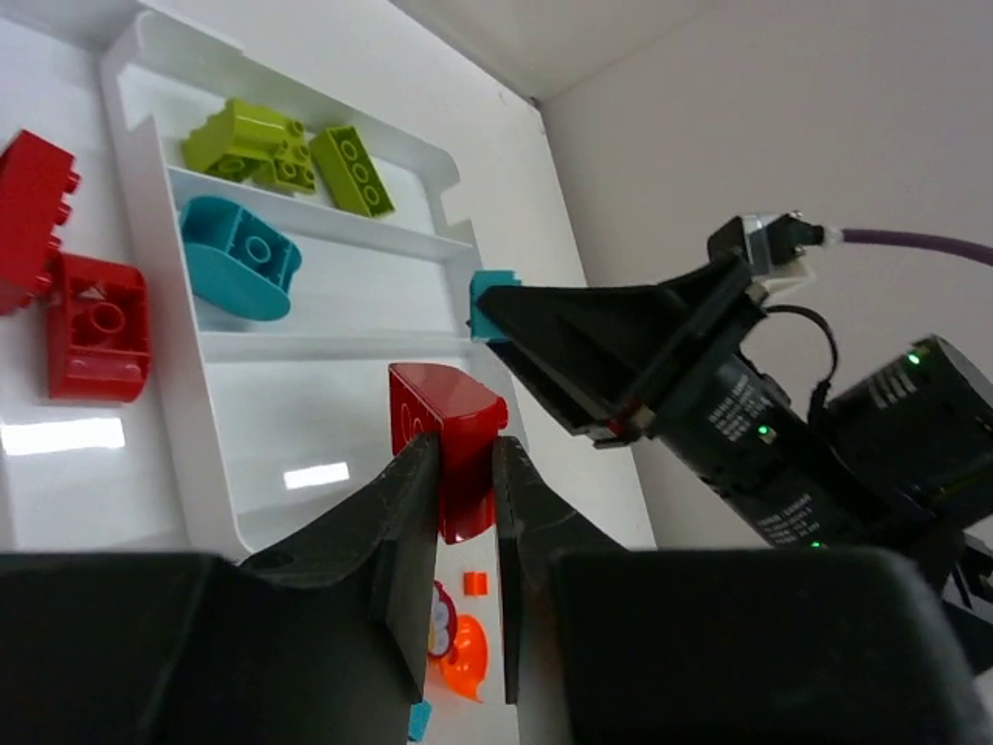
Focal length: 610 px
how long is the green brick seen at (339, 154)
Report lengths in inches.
2.4 inches
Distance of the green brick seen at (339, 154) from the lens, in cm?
39.1 centimeters
